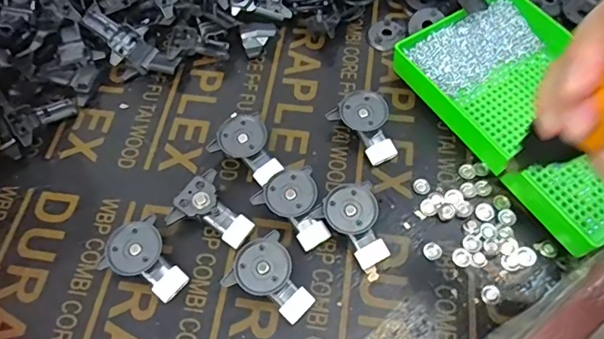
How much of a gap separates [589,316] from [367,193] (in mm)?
188

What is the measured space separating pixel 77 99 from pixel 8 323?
22.0 centimetres

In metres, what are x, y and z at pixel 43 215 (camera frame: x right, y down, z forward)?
(-0.230, 0.041, 0.425)

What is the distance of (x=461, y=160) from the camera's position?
0.439m

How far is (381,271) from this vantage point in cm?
39.2

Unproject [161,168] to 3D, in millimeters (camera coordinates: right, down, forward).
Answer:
(-132, -1, 448)

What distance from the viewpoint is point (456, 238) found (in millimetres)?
403

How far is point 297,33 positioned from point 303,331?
1.046 feet

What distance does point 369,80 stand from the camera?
0.490 metres

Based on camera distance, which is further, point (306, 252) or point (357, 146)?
point (357, 146)

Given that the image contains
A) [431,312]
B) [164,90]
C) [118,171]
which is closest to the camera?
[431,312]

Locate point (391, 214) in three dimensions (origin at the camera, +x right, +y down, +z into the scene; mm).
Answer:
(78, 39, 417)

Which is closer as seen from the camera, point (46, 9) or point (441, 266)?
point (441, 266)

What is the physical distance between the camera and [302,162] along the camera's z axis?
44.4 cm

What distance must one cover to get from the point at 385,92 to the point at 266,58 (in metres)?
0.131

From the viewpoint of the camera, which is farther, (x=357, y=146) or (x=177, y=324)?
(x=357, y=146)

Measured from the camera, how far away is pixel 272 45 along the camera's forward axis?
0.517 m

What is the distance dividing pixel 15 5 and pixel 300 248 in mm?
385

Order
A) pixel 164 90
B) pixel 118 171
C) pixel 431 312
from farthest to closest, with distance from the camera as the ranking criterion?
pixel 164 90 > pixel 118 171 > pixel 431 312

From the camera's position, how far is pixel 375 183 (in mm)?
433

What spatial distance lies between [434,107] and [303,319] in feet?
0.746

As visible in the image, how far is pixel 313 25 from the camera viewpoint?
19.87 inches

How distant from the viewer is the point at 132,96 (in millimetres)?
491
